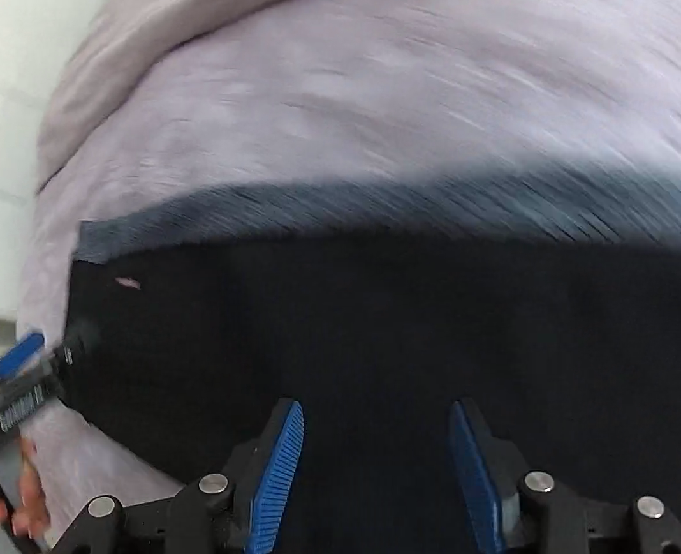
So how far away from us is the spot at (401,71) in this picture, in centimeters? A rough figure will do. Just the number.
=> 20
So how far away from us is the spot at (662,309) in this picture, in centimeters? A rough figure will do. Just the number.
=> 12
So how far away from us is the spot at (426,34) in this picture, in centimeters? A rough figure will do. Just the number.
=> 20
